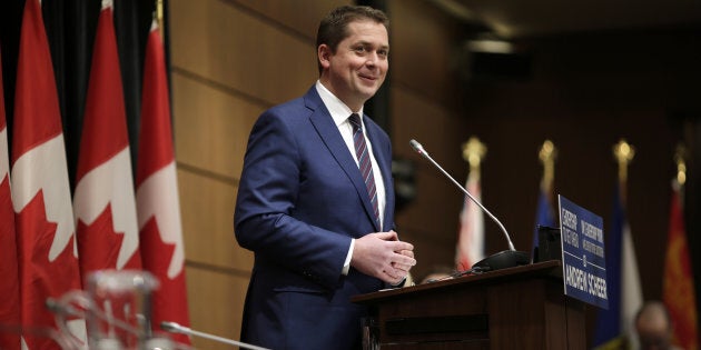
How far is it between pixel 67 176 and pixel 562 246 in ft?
10.2

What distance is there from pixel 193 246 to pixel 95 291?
8.63 metres

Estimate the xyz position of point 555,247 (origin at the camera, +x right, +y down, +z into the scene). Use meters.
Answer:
(0.51, 0.18, 5.92)

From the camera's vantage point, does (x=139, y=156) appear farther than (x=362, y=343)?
Yes

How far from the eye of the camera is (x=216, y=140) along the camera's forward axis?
12.9m

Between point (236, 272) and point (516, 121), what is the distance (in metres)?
7.86

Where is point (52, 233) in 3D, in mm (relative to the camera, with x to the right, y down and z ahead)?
(-1019, 202, 8105)

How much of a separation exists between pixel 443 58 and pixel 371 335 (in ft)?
46.5

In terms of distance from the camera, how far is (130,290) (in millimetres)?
3852

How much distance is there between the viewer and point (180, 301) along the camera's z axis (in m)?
9.33

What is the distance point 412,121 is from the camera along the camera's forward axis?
1893 centimetres

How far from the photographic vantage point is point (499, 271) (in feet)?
18.7

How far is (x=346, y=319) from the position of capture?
20.9ft

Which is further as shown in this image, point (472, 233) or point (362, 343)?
point (472, 233)

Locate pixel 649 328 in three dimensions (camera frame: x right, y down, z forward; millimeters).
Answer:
(1760, 905, 13949)

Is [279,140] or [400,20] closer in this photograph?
[279,140]

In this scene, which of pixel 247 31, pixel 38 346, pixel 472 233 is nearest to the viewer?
pixel 38 346

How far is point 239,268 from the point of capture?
13.4m

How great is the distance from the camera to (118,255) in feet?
28.9

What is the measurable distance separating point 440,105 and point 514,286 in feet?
46.7

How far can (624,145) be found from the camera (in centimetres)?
2015

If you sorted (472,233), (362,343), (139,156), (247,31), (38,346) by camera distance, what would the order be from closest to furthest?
(362,343)
(38,346)
(139,156)
(247,31)
(472,233)

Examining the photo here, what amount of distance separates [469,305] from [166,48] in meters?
5.05
